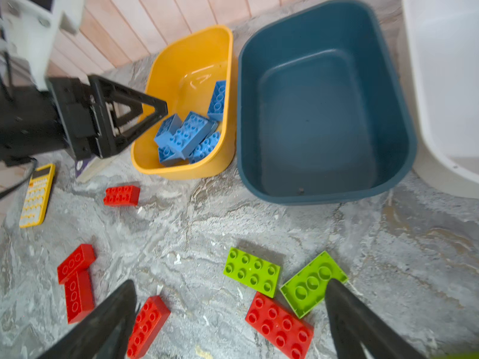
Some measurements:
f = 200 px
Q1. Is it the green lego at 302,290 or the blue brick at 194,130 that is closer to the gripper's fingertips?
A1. green lego

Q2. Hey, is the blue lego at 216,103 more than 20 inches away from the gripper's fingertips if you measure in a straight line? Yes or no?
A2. no

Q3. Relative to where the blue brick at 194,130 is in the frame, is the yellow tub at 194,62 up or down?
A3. up

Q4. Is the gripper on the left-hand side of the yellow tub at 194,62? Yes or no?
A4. no

